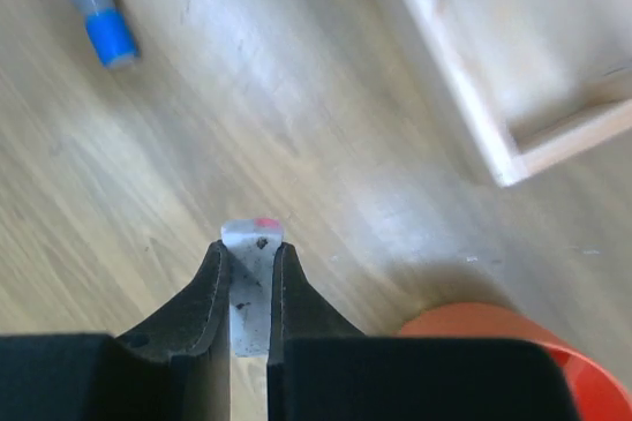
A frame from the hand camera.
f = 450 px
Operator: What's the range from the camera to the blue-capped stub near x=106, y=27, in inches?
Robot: Roughly 12.5 inches.
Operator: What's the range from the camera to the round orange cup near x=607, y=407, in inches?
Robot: Roughly 10.9 inches.
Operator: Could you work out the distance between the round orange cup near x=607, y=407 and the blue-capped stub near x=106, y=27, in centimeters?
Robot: Roughly 41.1 centimeters.
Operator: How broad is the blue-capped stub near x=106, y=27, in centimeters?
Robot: Roughly 2.7 centimeters.
